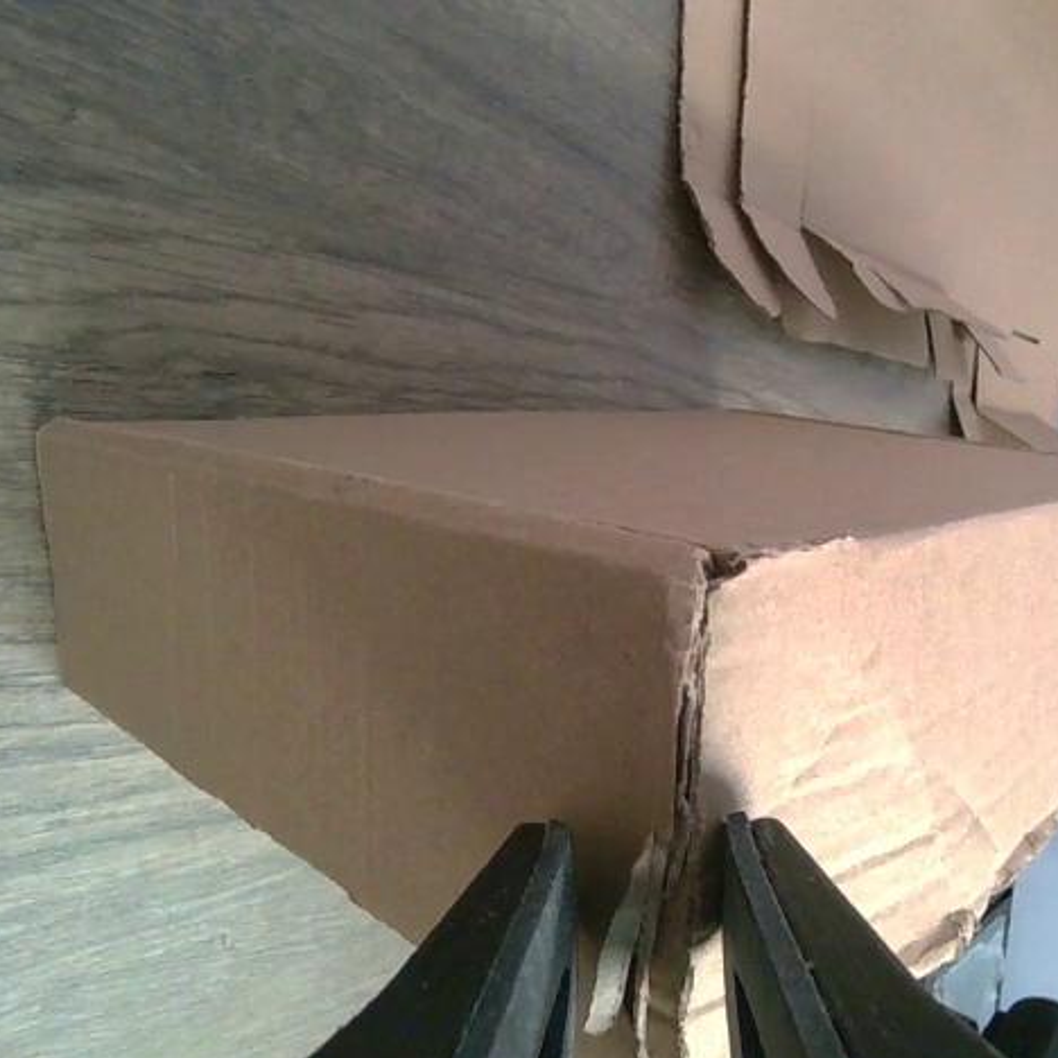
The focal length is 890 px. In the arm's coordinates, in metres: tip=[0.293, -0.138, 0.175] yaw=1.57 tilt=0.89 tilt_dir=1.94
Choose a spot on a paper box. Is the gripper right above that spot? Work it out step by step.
Paper box: at (414, 634)
Spot straight below the gripper: (647, 873)
Error right in the image ≈ -0.005 m
Error up in the image ≈ 0.022 m
Image right, in the arm's axes = (cos(yaw), sin(yaw)) = (cos(1.57), sin(1.57)) = (0.001, 1.000)
Image up, in the arm's axes = (-sin(yaw), cos(yaw)) = (-1.000, 0.001)
Move = error right · image right + error up · image up = -0.005 · (0.001, 1.000) + 0.022 · (-1.000, 0.001) = (-0.022, -0.005) m
Goal = tip + move = (0.293, -0.138) + (-0.022, -0.005) = (0.271, -0.143) m
Length of the move = √((-0.022)² + (-0.005)²) = 0.023 m
Lined up (within 0.02 m)? 0.023 ≥ 0.02, so no
